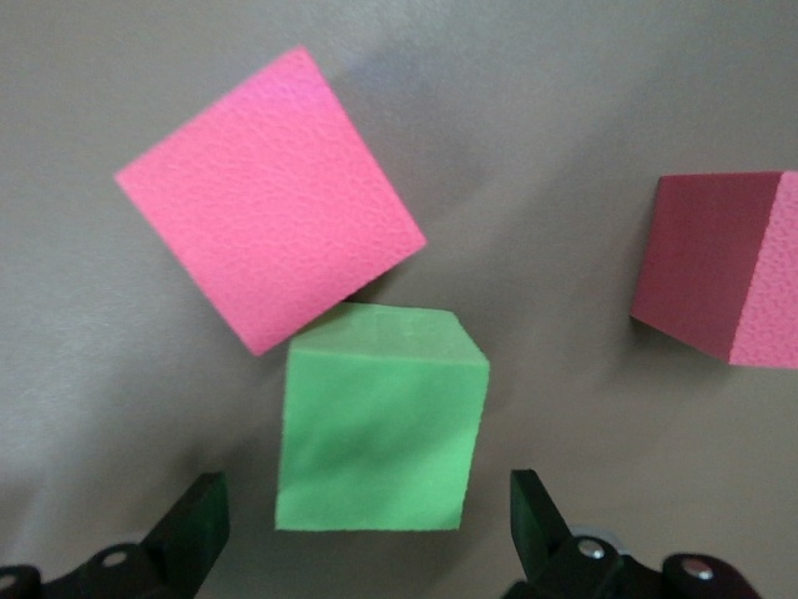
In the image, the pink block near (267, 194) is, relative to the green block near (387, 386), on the left.
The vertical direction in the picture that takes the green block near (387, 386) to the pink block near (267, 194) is up.
